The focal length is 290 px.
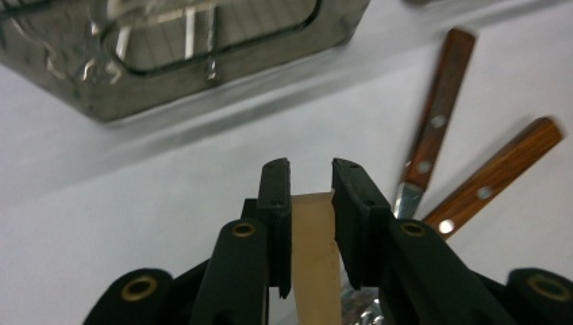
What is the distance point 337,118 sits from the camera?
0.524 ft

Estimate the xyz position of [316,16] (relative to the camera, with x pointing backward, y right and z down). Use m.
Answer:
(-0.130, 0.014, -0.065)

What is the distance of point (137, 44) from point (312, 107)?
0.100m

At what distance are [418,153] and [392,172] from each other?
0.016 metres

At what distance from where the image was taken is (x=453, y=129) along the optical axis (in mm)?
163

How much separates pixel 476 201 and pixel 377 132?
0.194ft

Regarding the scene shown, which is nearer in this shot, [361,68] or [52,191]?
[52,191]

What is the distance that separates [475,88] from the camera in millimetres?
169

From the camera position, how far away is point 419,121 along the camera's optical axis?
163 millimetres

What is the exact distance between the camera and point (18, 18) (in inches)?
3.12

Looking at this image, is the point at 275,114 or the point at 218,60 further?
the point at 275,114

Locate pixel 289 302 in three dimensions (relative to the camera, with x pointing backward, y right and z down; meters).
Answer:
(-0.129, 0.002, 0.062)

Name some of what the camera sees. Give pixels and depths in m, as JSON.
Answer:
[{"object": "spoon", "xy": [314, 257], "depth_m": 0.087}]

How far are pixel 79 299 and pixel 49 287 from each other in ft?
0.048

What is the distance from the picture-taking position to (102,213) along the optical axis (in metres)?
0.140

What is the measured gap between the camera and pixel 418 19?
177 millimetres

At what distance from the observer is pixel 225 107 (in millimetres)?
156
